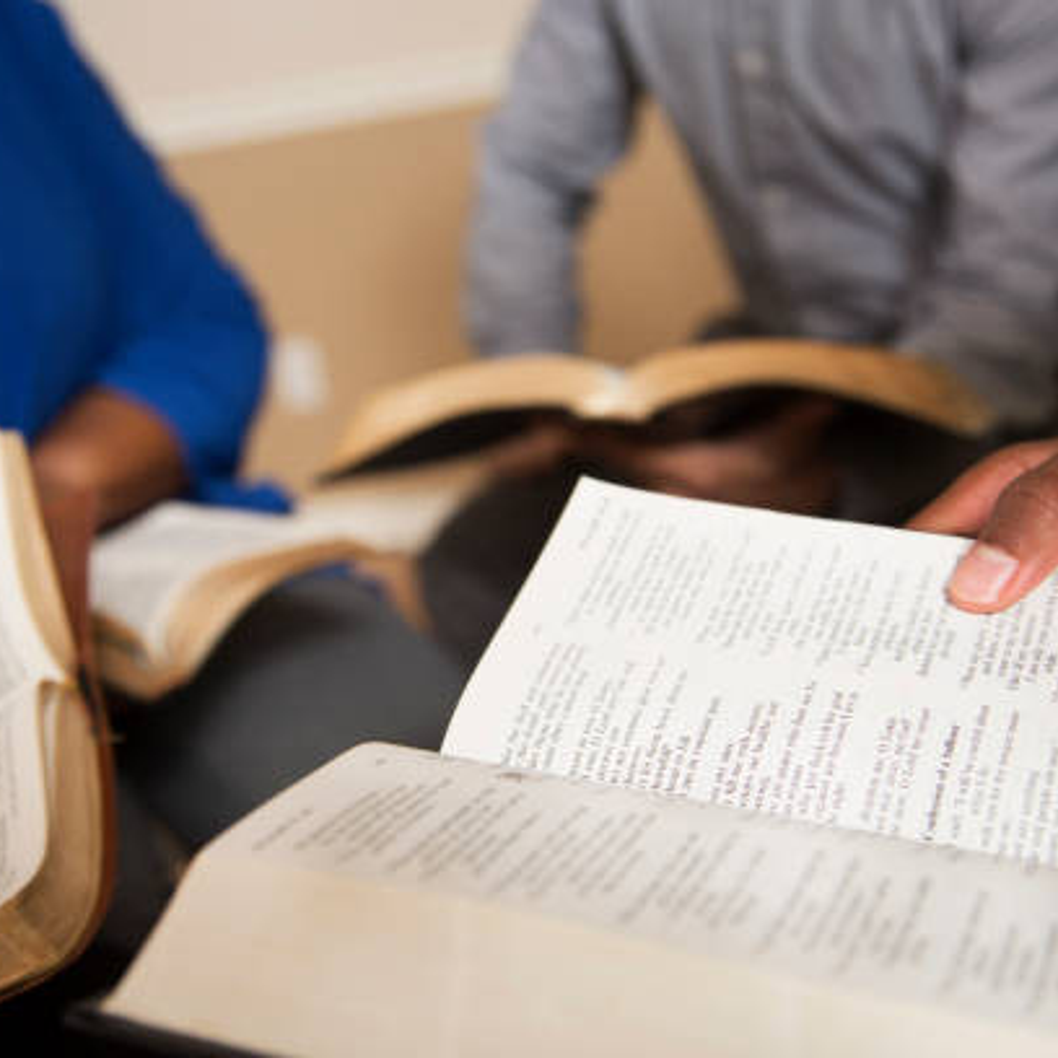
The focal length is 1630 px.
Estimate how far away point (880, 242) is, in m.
1.000
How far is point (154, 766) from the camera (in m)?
0.736
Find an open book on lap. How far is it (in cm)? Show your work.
Pixel: (641, 398)
Opposite edges: (346, 429), (968, 387)
Size in the image = √((968 - 346)² + (429 - 387)²) = 623 px
Physical size ≈ 29.0 cm
Depth = focal length · physical size / size in the image = 1630 · 29.0 / 623 = 75.9 cm
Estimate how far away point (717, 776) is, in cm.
48.3
